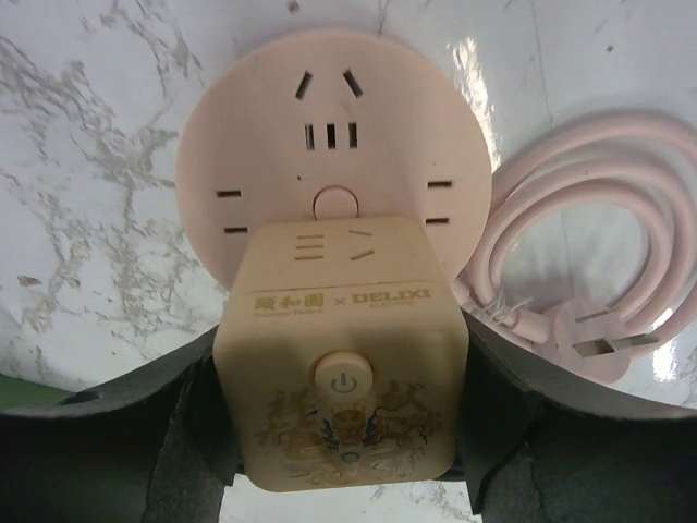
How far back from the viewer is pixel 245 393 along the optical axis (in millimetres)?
95

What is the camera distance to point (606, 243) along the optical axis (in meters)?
0.179

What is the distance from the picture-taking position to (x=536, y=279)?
0.188m

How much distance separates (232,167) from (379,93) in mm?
48

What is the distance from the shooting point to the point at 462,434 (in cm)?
11.6

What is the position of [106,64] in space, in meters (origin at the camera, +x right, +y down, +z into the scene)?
(-0.082, -0.065, 0.139)

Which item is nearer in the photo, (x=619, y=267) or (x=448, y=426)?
(x=448, y=426)

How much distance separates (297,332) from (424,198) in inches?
2.65

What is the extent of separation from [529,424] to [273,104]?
0.101m

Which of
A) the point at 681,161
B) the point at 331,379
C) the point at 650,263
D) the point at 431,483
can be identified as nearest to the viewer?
the point at 331,379

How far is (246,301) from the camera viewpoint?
9.7cm

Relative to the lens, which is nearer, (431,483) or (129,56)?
(129,56)

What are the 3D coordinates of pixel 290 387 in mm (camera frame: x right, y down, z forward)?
(-14, 27, 94)

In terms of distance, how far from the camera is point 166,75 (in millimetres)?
141

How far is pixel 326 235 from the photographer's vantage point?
124 millimetres

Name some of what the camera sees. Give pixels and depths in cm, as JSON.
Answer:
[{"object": "cube", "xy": [342, 369], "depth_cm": 9.1}]

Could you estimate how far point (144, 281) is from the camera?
0.182 meters

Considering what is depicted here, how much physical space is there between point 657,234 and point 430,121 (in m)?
0.119
